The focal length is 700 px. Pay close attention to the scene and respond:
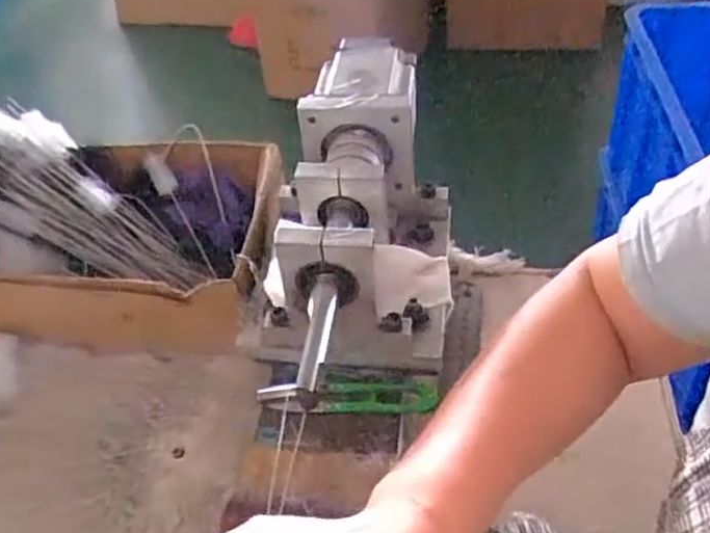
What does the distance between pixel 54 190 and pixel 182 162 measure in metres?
0.123

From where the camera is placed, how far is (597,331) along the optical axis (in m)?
0.369

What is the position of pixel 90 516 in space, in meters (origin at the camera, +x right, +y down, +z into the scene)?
(-0.183, 0.174, 0.484)

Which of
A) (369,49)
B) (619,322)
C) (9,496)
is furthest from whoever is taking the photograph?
(369,49)

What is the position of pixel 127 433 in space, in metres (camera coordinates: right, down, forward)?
(-0.175, 0.129, 0.536)

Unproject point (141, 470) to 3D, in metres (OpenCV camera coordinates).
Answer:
(-0.158, 0.151, 0.518)

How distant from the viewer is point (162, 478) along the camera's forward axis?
0.515 meters

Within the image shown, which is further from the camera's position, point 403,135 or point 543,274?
point 543,274

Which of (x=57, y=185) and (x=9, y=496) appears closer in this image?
(x=9, y=496)

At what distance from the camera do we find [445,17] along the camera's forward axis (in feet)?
7.417

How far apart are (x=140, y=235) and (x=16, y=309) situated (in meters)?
0.119

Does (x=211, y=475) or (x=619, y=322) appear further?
(x=211, y=475)

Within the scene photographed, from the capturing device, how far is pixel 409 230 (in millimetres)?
586

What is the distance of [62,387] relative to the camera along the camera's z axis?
56.1 centimetres

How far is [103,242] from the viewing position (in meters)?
0.607

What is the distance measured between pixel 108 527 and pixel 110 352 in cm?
16.3

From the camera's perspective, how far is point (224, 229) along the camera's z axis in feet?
2.097

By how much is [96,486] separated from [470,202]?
162.6 cm

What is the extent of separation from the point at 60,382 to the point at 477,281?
0.369m

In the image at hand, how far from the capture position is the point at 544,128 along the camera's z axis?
6.395 ft

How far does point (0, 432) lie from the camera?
0.522 meters

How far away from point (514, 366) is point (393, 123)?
238mm

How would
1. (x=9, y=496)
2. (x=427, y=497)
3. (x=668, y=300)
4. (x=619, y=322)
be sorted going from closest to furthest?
(x=427, y=497)
(x=668, y=300)
(x=619, y=322)
(x=9, y=496)
